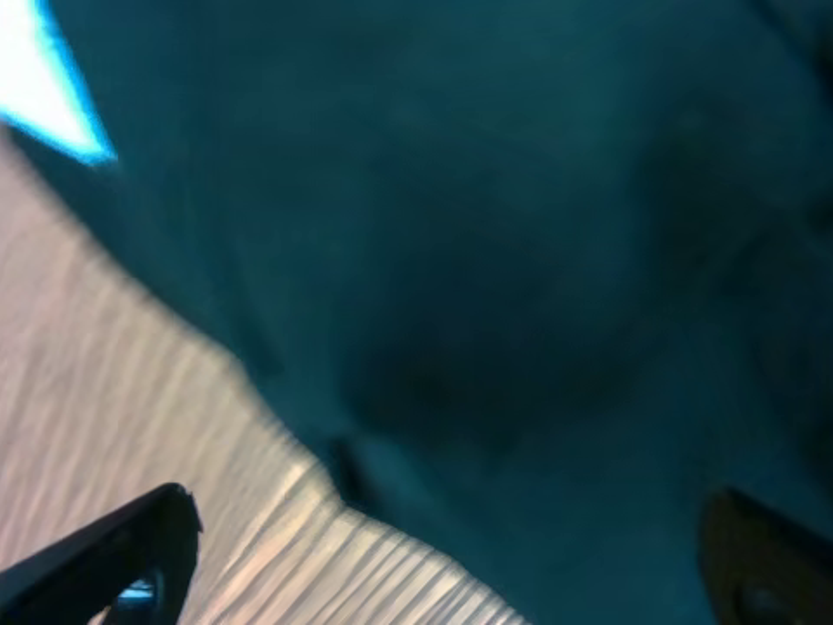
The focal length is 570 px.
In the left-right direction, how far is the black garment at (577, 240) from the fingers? 1.3 in right
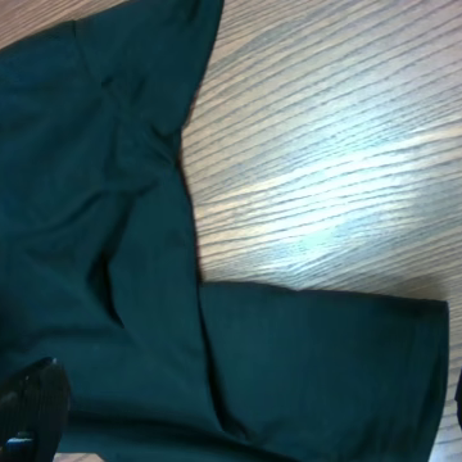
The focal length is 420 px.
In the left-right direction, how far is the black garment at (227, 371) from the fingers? 1.2 in left
